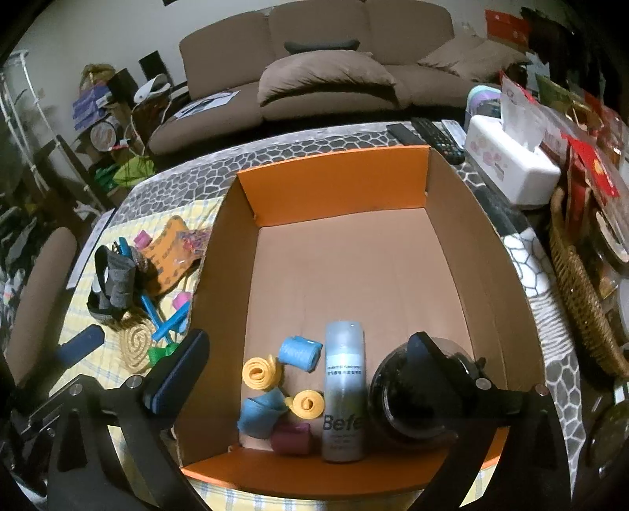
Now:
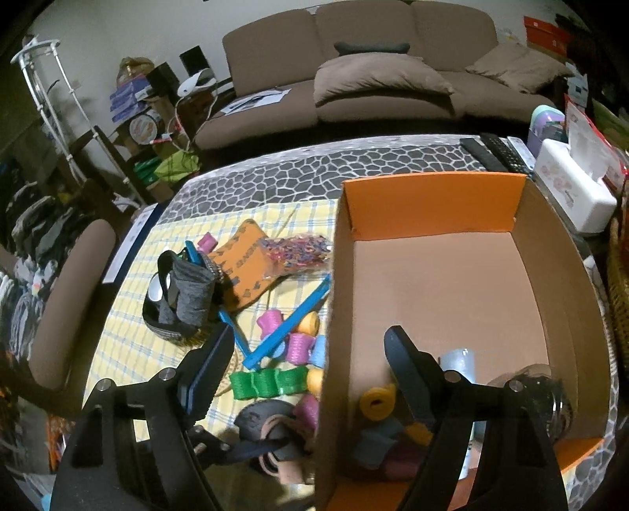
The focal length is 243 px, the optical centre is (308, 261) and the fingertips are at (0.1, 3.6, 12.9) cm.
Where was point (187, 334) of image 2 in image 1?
[117, 316]
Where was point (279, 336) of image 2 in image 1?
[182, 312]
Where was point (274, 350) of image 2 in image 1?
[178, 326]
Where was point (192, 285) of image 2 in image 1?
[116, 272]
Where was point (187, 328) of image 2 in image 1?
[116, 310]
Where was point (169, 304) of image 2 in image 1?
[105, 293]
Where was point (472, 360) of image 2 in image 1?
[360, 333]
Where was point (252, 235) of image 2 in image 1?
[175, 229]
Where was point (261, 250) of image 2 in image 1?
[179, 241]
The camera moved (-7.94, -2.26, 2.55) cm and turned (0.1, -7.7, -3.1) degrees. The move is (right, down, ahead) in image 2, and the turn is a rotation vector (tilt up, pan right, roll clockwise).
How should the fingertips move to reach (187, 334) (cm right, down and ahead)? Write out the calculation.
Same point in image 1: (117, 316)
Lens distortion: too large to triangulate
Estimated depth ~ 23.6 cm
Right of the camera ~ -13.4 cm
Down from the camera ~ 8.0 cm
Offset = (right, down, depth) - fingertips = (-13.4, 8.0, 23.6) - (0.1, 3.6, 12.9) = (-13.5, 4.4, 10.7) cm
If I closed now, would that point be between the fingertips? no
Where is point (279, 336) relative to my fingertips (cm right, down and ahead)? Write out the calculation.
Same point in image 1: (182, 312)
Lens distortion: too large to triangulate
Estimated depth ~ 22.6 cm
Right of the camera ~ -2.8 cm
Down from the camera ~ 7.3 cm
Offset = (right, down, depth) - fingertips = (-2.8, 7.3, 22.6) - (0.1, 3.6, 12.9) = (-2.9, 3.7, 9.7) cm
If I closed now, would that point be between the fingertips? no
